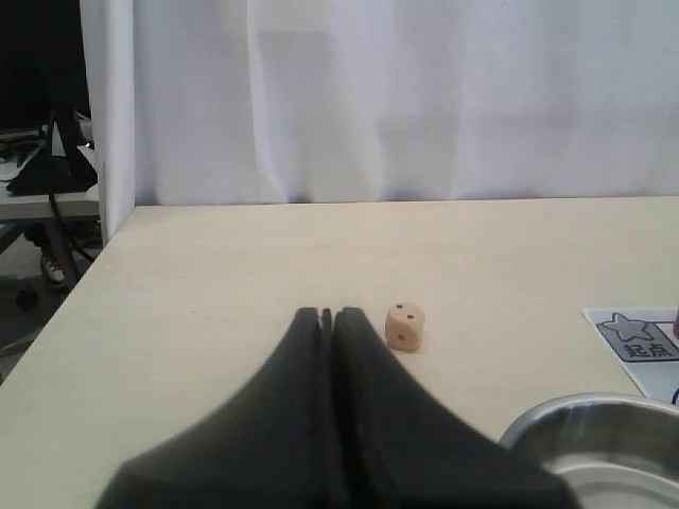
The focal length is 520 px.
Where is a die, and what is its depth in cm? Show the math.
Location: (404, 326)
Edge pixels: (400, 349), (407, 304)
Span in pixels = √((407 - 400)² + (349 - 304)²) = 46 px
Actual span ≈ 3.7 cm
Depth = focal length · actual span / span in pixels = 520 · 3.7 / 46 = 41.8 cm
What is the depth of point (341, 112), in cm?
63.7
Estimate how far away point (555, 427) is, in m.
0.326
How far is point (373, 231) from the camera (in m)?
0.624
